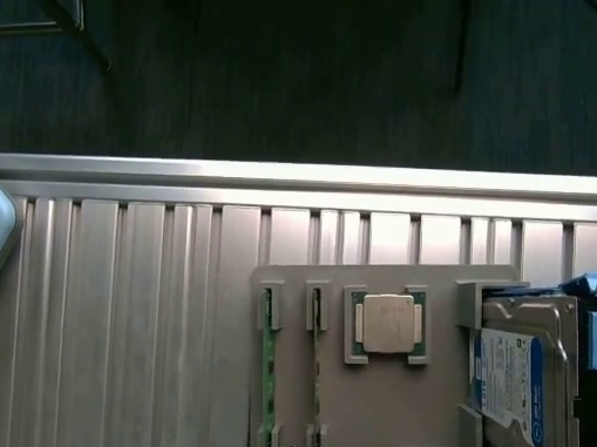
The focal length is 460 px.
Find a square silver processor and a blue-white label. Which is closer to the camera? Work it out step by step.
Square silver processor: at (388, 327), depth ≈ 34.5 cm
Blue-white label: at (509, 386), depth ≈ 27.6 cm
Depths: 27.6 < 34.5
Answer: blue-white label
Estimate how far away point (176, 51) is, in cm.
125.7
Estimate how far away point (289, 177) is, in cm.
37.3
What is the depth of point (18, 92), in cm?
127.0
